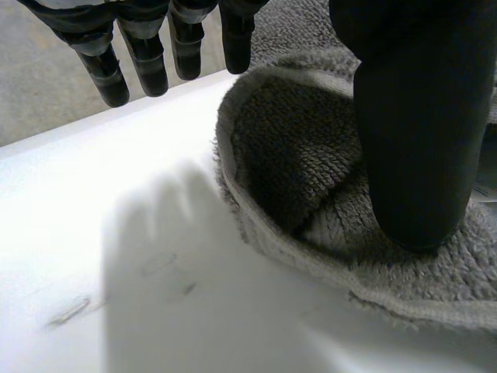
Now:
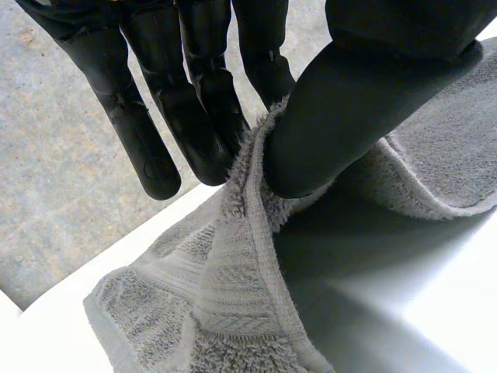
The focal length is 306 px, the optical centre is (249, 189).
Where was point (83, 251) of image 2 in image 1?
[20, 125]
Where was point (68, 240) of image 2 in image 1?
[4, 108]
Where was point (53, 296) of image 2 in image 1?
out of view
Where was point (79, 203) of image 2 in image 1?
[23, 70]
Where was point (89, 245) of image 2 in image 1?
[29, 120]
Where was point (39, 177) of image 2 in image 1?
out of view
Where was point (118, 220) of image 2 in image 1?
[67, 102]
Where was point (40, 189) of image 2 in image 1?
out of view
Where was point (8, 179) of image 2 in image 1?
out of view
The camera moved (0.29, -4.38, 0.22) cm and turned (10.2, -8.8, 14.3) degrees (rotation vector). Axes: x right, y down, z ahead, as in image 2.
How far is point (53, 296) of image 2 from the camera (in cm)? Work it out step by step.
Match in image 1: out of view, so can't triangulate
Depth by eye ≈ 54.7 cm
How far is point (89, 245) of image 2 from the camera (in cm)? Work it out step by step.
Match in image 1: (29, 120)
Lens distortion: small
Corrected for the turn = (29, 120) rotated by (-10.2, 8.8, -14.3) degrees = (92, 224)
Shift in y = 224 - 245 = -21 px
Pixels from centre = 224 - 189 = 35 px
Depth = (focal length * move down - pixels from centre * move ahead) / shift = (306 * (-4.38) - 35 * 0.22) / (-21) = (-1340.28 - 7.7) / (-21) = -1347.98 / (-21) = 64.2 cm
